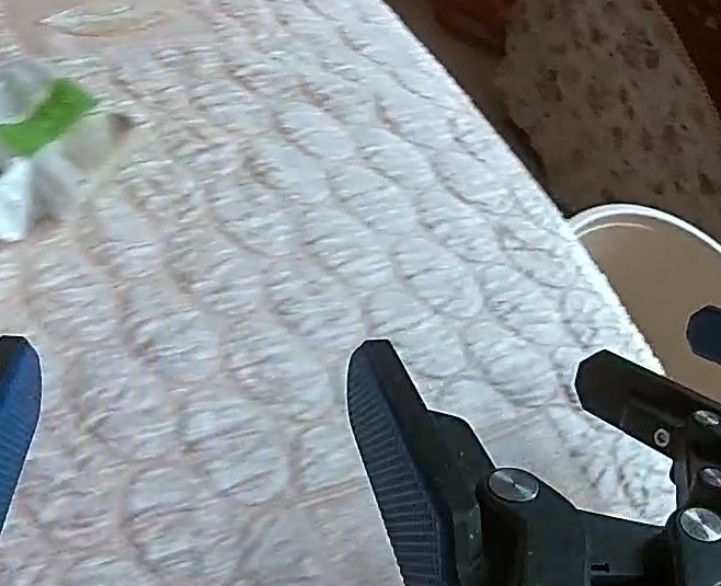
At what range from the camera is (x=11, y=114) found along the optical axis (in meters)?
0.240

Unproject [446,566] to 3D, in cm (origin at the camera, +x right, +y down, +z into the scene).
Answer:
(1.2, 3.3, 7.6)

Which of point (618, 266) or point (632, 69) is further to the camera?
point (632, 69)

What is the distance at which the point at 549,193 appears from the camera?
1049 mm

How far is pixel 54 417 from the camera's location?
196 millimetres

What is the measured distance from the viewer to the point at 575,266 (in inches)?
12.10

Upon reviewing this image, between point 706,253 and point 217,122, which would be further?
point 706,253

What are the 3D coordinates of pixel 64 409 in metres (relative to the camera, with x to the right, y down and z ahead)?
(-0.092, 0.039, 0.199)

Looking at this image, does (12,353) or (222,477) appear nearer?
(12,353)

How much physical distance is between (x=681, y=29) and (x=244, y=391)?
728 mm

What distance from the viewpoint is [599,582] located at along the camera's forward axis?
0.077m

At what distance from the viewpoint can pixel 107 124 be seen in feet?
0.821

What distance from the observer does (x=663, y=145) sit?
2.616ft

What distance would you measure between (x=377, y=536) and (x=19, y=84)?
228 mm

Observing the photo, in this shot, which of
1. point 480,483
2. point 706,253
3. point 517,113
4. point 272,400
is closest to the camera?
point 480,483

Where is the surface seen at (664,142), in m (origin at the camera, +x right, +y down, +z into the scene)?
(0.400, -0.172, 0.794)

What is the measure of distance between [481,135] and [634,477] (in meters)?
0.189

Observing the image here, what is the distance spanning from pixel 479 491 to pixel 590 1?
930mm

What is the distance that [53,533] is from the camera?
0.175 m

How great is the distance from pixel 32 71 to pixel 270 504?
20.5 centimetres

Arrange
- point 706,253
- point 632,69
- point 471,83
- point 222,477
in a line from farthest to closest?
point 471,83, point 632,69, point 706,253, point 222,477

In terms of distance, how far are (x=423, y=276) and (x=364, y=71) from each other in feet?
0.452

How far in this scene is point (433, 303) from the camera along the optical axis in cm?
27.1
